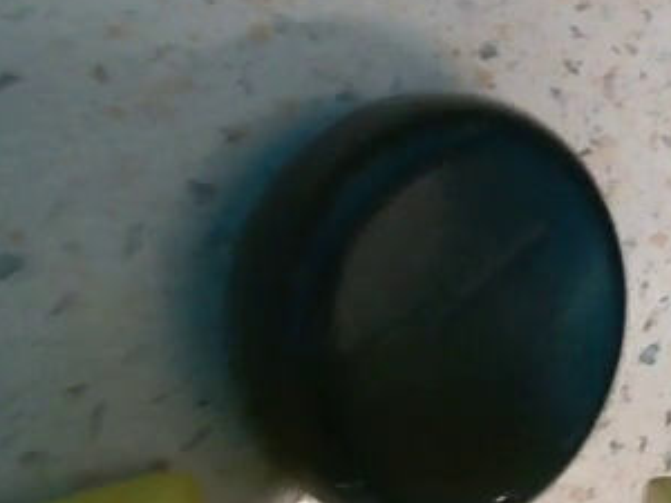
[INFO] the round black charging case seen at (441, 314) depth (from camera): 9 cm
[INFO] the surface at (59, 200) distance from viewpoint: 9 cm
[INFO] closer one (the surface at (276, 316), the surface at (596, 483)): the surface at (276, 316)
